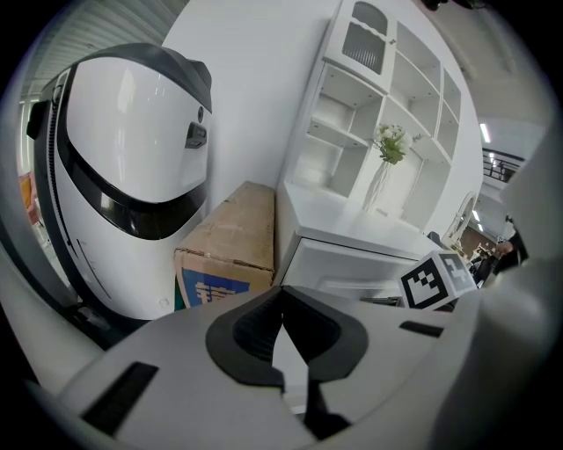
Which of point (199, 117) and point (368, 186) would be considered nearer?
point (199, 117)

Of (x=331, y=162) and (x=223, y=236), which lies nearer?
(x=223, y=236)

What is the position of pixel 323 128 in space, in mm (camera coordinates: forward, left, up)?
(444, -167, 370)

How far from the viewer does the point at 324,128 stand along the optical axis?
1.449 feet

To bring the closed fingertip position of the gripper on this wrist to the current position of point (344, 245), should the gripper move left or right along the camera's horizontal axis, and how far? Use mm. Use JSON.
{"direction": "right", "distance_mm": 85}

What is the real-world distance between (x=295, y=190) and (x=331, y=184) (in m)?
0.434

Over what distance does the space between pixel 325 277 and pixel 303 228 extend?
92 mm

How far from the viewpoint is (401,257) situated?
0.680 feet

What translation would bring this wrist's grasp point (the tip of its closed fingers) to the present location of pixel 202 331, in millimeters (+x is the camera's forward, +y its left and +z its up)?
(-62, 45, 2)

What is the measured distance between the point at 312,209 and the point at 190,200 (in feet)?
1.329

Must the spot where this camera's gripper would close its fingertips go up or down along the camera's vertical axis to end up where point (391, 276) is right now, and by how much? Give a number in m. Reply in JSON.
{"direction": "down", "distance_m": 0.054}

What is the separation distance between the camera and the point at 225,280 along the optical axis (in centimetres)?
18.1

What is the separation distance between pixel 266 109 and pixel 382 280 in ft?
2.675

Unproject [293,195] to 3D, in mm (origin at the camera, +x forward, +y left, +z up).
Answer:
(306, -30, 65)

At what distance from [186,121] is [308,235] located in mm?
410

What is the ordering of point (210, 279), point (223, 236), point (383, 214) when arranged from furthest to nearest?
1. point (383, 214)
2. point (223, 236)
3. point (210, 279)

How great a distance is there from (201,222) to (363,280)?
1.058 ft

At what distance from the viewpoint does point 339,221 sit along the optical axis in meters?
0.232

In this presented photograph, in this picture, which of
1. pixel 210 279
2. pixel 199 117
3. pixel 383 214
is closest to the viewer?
pixel 210 279

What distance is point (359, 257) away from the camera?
0.180m

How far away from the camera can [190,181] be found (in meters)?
0.380

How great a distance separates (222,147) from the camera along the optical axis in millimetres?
629

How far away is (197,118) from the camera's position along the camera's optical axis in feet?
0.988

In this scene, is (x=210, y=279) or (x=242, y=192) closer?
(x=210, y=279)

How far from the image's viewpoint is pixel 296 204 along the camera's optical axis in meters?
0.247

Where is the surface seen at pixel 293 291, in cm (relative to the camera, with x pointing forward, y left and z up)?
(9.4, -1.0, -5.2)

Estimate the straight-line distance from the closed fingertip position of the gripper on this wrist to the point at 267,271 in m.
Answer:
0.082
